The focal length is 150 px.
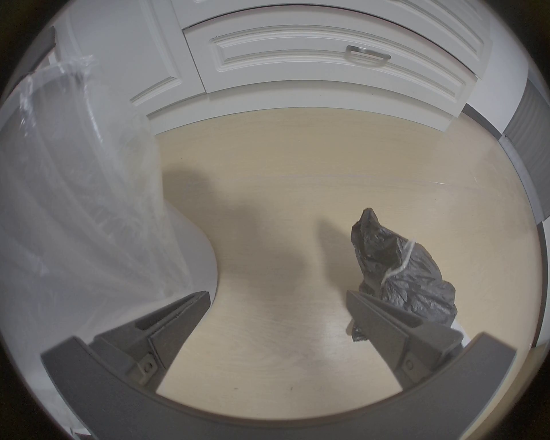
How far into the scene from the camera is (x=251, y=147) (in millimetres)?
297

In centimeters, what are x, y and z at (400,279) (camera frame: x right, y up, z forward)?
(8.7, -4.1, 7.9)

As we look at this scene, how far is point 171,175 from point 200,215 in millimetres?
157

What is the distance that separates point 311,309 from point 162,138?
0.612 meters

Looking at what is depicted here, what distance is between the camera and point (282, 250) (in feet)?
0.664

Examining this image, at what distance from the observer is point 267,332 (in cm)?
16.0

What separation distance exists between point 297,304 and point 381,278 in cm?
11.3

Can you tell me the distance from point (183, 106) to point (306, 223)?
48.2cm

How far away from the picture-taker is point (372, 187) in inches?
8.97

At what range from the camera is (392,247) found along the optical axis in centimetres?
8.9

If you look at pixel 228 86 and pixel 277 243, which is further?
pixel 228 86

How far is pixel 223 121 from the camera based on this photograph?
14.23 inches

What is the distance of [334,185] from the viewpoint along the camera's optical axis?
0.236 meters

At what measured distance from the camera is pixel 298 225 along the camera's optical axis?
215mm

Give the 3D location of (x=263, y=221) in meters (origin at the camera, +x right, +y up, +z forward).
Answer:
(-0.016, -0.003, 0.223)

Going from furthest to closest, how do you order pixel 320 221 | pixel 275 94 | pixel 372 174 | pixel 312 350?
1. pixel 275 94
2. pixel 372 174
3. pixel 320 221
4. pixel 312 350

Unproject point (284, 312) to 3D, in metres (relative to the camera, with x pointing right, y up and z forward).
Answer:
(0.013, -0.117, 0.169)

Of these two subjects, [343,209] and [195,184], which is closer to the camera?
[343,209]

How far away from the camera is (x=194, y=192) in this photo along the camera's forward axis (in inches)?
10.41

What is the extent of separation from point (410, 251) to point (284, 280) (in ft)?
0.475

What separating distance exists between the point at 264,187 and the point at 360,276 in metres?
0.200

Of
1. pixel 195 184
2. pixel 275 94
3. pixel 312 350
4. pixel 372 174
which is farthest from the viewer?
pixel 275 94

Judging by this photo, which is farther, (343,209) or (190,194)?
(190,194)
